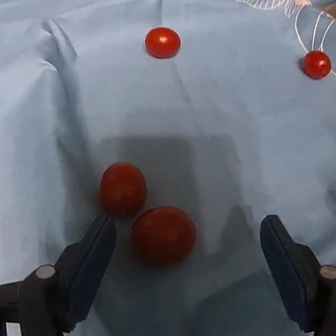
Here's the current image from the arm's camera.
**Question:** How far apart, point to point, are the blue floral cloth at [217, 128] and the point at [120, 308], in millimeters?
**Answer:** Estimated: 129mm.

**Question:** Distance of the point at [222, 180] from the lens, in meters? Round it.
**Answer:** Around 0.16m.

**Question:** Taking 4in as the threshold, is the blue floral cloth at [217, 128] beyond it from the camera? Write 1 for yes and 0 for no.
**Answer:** 1

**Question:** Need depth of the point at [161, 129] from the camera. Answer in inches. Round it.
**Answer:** Looks like 7in.

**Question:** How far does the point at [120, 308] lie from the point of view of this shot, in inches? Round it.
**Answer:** Its depth is about 5in.

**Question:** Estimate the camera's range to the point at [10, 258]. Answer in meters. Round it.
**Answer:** Approximately 0.13m.

